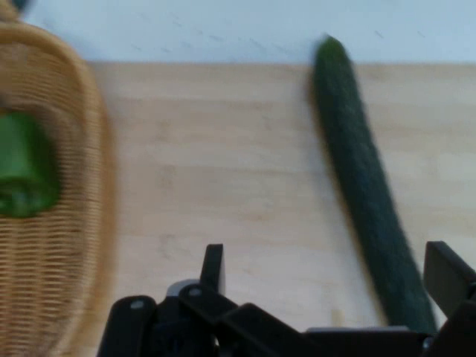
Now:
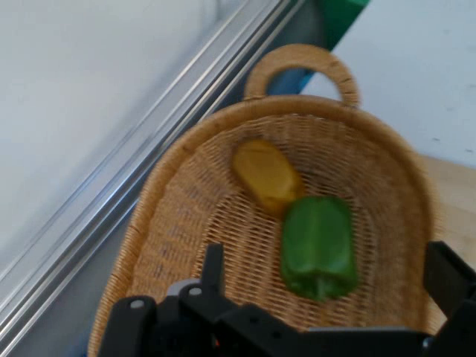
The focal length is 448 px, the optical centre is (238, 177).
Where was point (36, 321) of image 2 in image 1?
out of view
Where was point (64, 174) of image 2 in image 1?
out of view
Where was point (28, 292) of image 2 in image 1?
out of view
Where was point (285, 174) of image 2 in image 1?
out of view
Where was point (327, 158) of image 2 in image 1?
[31, 85]
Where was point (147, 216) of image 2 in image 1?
out of view
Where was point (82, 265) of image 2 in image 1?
out of view
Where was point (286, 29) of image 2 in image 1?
out of view
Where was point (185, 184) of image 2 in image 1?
out of view
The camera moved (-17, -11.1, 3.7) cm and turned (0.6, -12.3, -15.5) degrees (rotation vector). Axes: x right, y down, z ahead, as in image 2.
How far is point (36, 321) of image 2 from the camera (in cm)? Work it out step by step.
Same point in image 1: out of view, so can't triangulate
Depth by eye ≈ 53.7 cm
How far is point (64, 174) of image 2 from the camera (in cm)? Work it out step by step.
Same point in image 1: out of view, so can't triangulate
Depth by eye ≈ 56.8 cm
